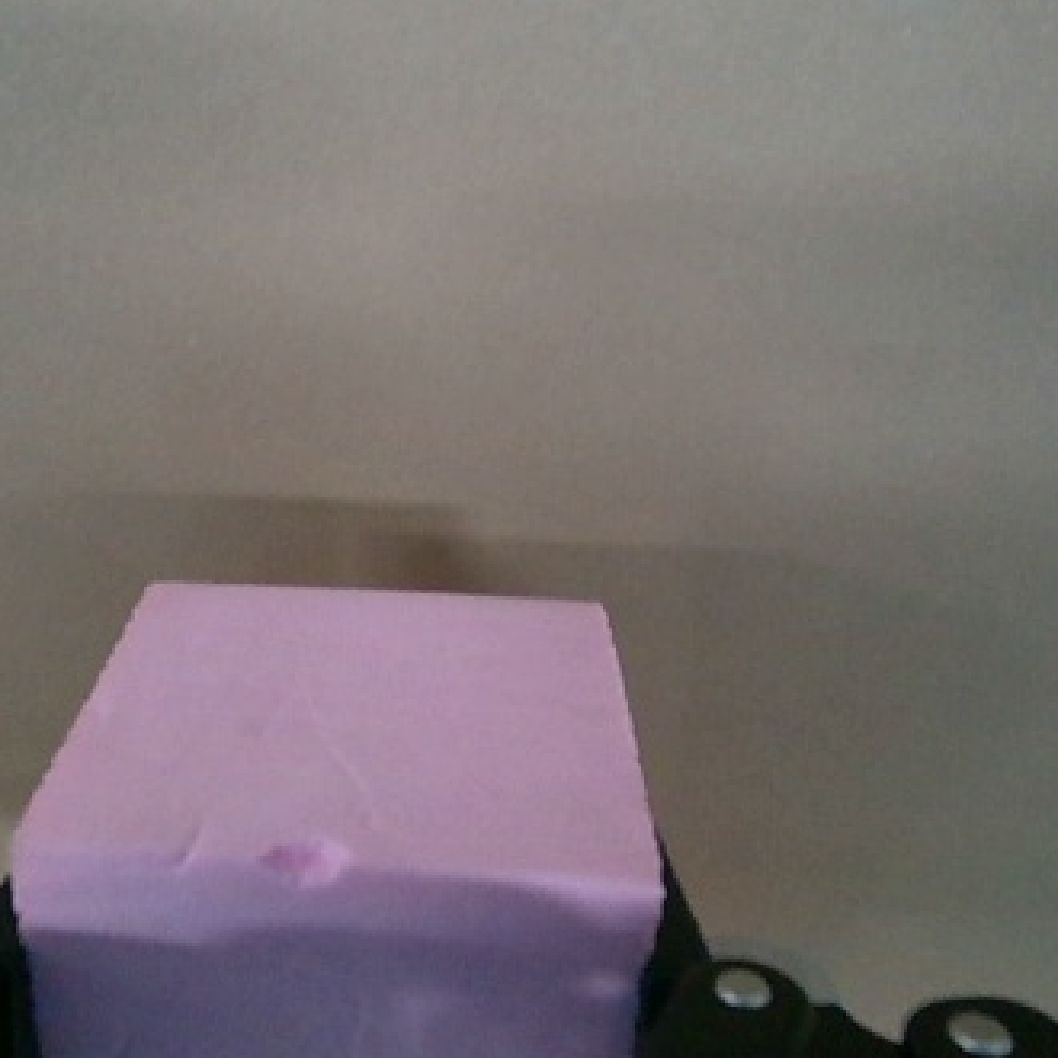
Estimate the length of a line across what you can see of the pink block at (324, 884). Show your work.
Actual span ≈ 6.2 cm
Endpoints: (14, 884), (658, 884)
Span in pixels = 658 − 14 = 644 px
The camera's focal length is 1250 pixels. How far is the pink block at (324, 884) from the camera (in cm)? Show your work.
Distance = focal length × actual span / span in pixels = 1250 × 6.2 / 644 = 12.0 cm
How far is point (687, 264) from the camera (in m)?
0.20
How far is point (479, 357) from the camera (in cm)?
20.5
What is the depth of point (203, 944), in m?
0.12
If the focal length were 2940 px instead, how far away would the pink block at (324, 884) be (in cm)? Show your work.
Distance = focal length × actual span / span in pixels = 2940 × 6.2 / 644 = 28.3 cm
